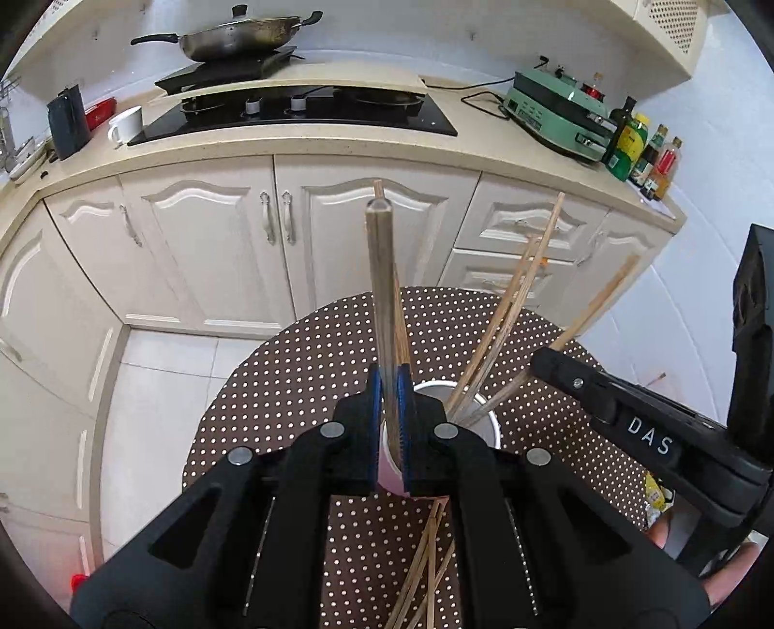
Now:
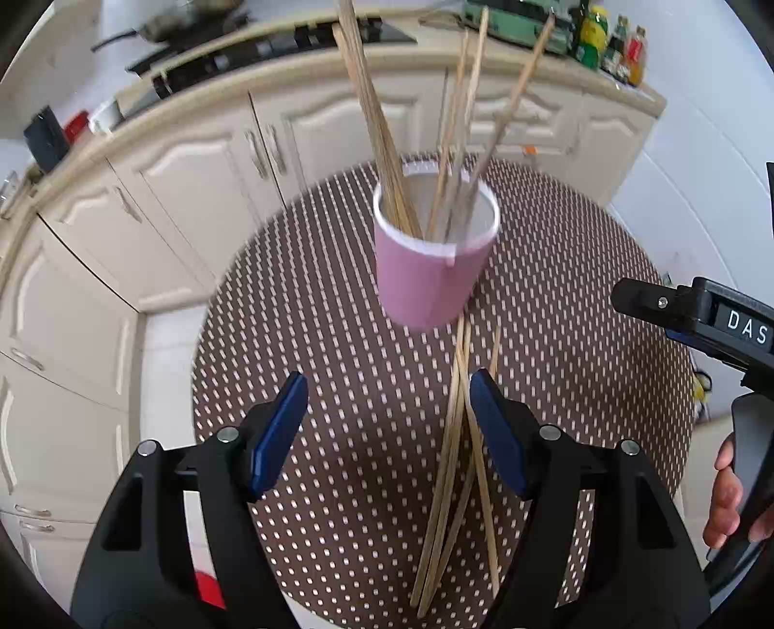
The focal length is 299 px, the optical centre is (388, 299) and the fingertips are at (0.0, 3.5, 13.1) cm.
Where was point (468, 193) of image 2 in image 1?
[476, 417]
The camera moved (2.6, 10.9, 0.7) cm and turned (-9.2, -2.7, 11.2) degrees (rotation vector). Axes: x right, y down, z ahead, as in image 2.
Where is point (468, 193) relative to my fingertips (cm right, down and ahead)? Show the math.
In image 1: (476, 417)
Lens distortion: too large to triangulate
Depth by eye ~ 19.2 cm
Right of the camera ~ 5.5 cm
Down from the camera ~ -7.3 cm
From the fingertips = (right, down, depth) - fingertips = (5.5, -7.3, 19.2) - (0.0, 3.5, 13.1) = (5.5, -10.8, 6.1) cm
If I closed now, would that point be between the fingertips? no
